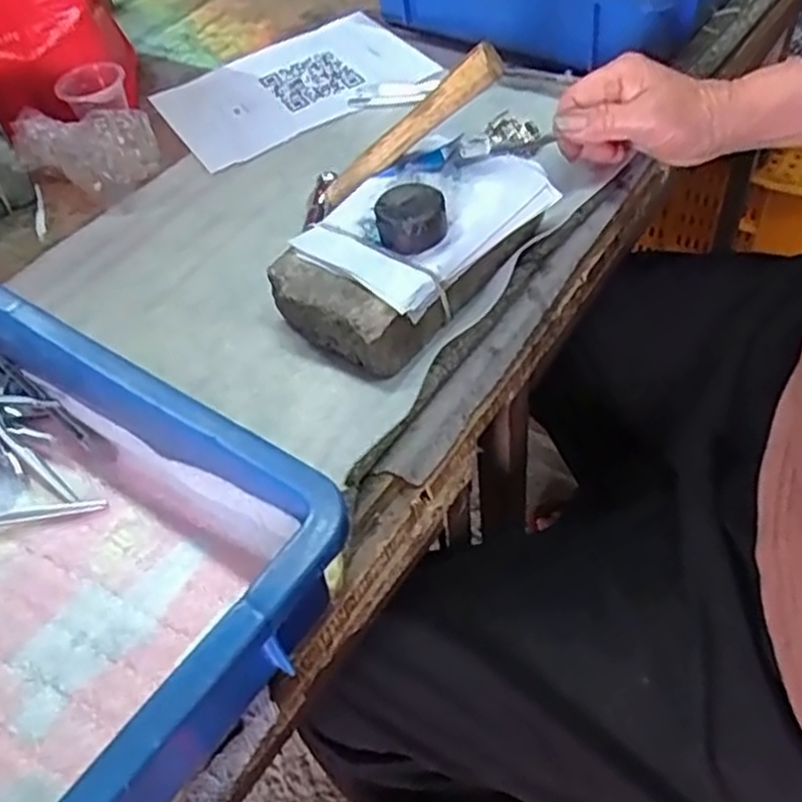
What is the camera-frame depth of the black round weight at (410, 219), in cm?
43.1
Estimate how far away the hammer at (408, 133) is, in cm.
47.0
